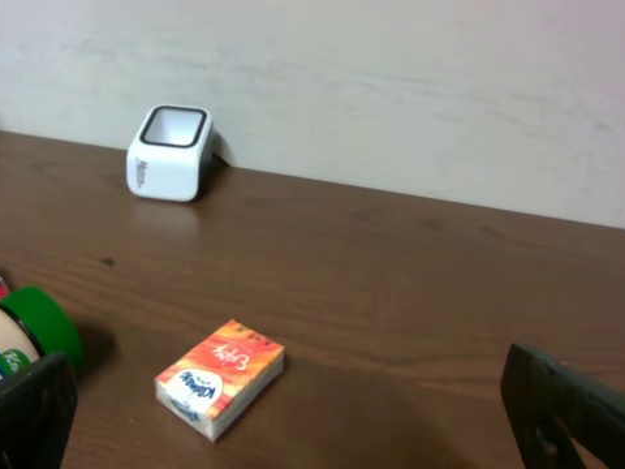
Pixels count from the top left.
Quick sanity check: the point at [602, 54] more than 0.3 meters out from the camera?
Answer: yes
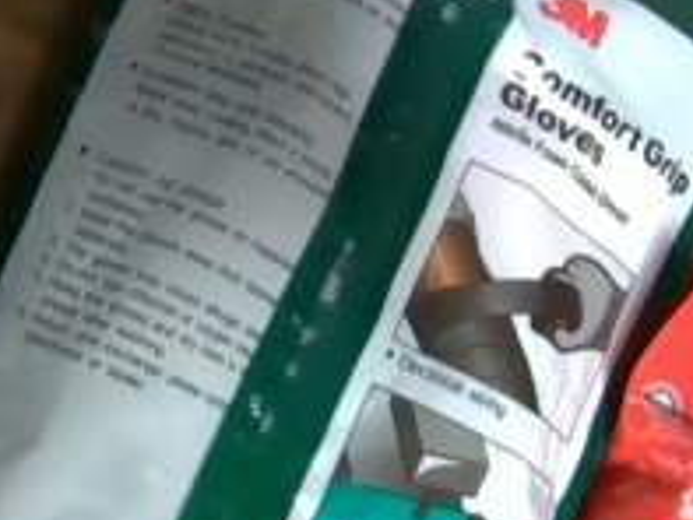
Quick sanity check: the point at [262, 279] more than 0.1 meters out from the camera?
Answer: yes
